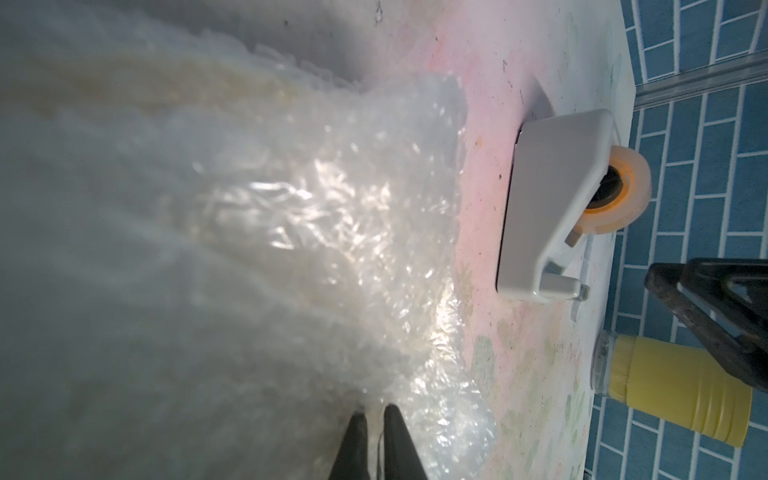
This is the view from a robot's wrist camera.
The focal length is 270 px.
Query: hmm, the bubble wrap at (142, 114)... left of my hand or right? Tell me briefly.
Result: From the hand's current position, the bubble wrap at (142, 114) is to the left.
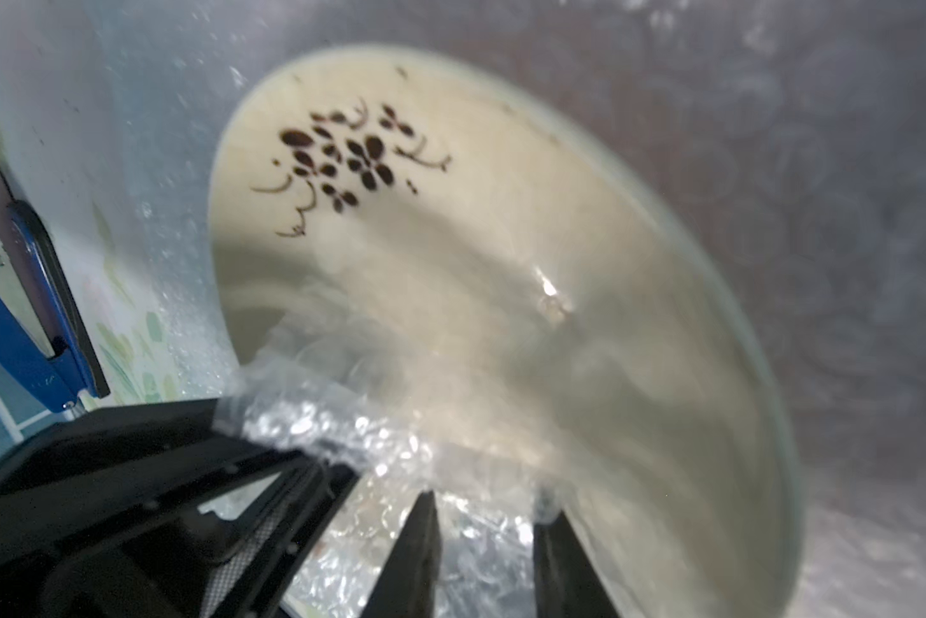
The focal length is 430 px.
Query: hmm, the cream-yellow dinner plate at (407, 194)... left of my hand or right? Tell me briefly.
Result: From the hand's current position, the cream-yellow dinner plate at (407, 194) is to the left.
